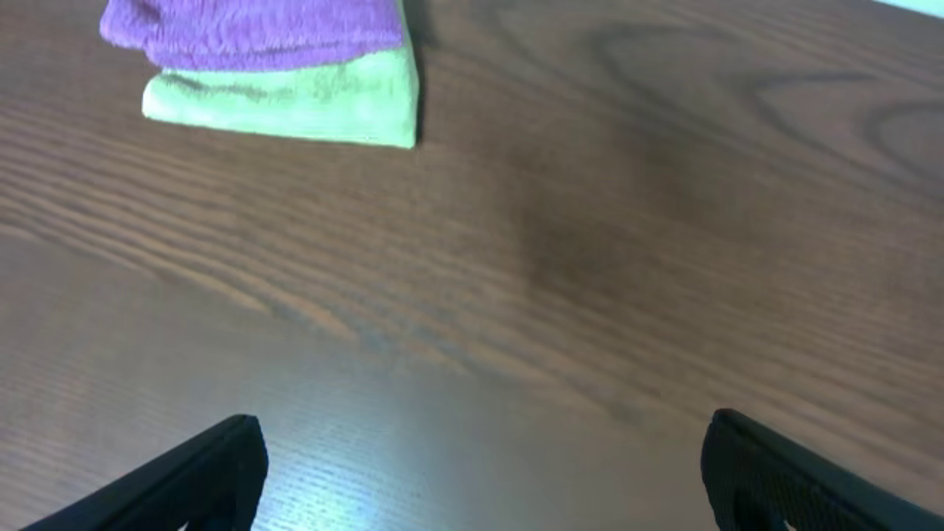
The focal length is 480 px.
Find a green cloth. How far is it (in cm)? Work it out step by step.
Location: (345, 102)
Endpoints: (150, 79), (418, 97)
Size in the image = sqrt((418 - 150)^2 + (97 - 79)^2) = 269 px
Actual size: about 16.1 cm
Distance from the camera = focal length * actual size / size in the image = 480 * 16.1 / 269 = 28.7 cm
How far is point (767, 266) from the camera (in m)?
0.319
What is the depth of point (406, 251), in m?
0.316
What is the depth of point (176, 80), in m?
0.289
